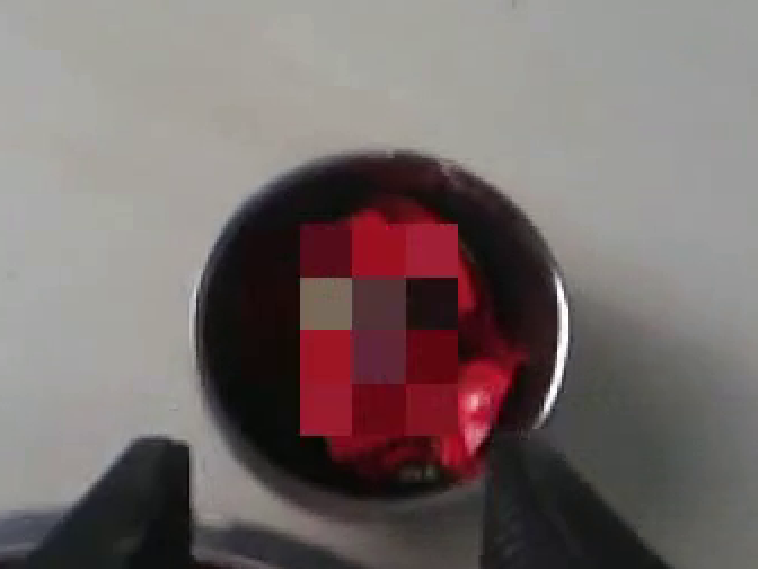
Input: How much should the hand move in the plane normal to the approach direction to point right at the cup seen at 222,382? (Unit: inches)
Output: The gripper should go 0.8 in left and 0.9 in down.
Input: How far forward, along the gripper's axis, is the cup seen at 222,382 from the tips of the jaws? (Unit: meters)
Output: 0.072 m.
